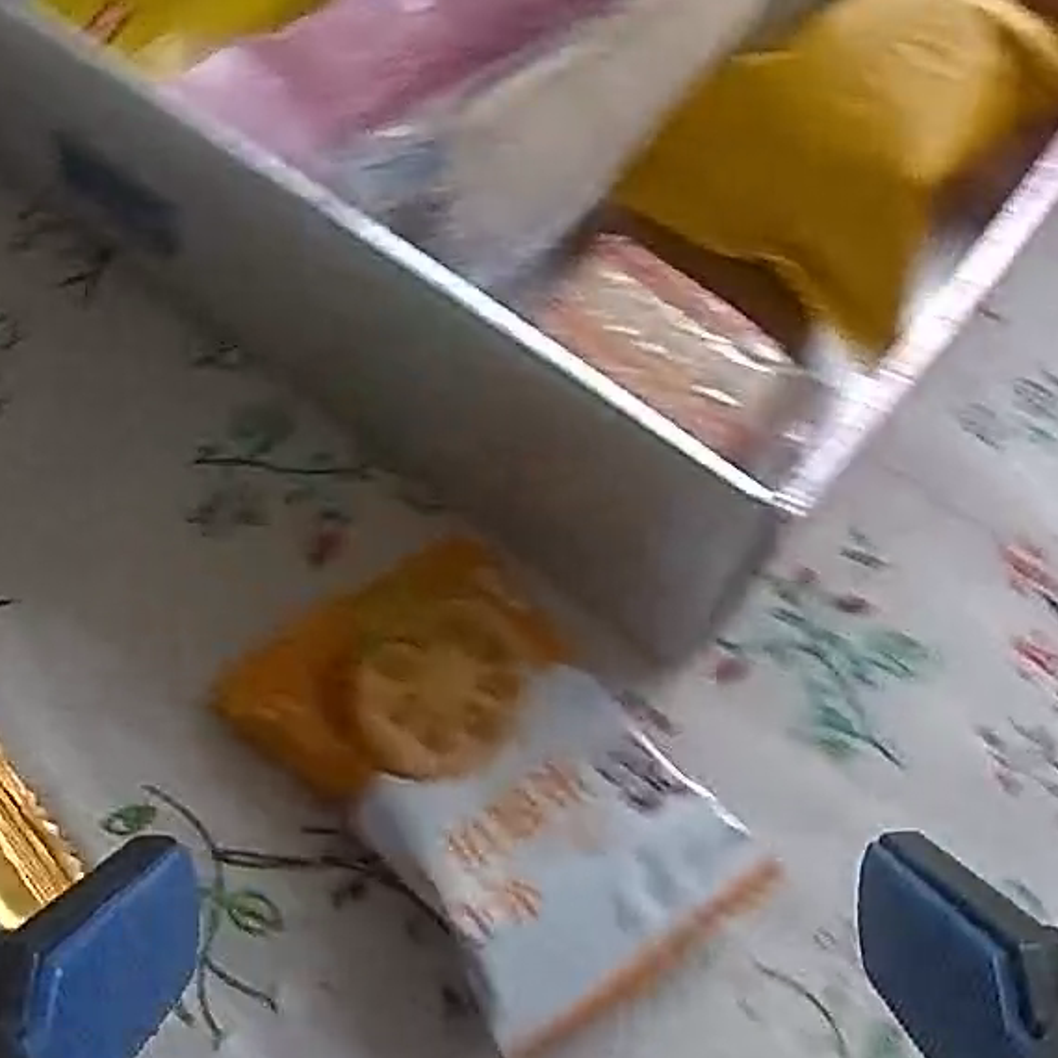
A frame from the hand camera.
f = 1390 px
How long would the orange-and-white cracker packet be if I held it up to a ruler?
A: 0.071m
B: 0.033m
Answer:
A
Estimate the camera's range to the orange-and-white cracker packet.
A: 0.190m
B: 0.060m
C: 0.107m
Answer:
A
I'm wondering how far the orange-and-white cracker packet at (429,704) is from the box at (450,387).
A: 0.021m
B: 0.047m
Answer:
B
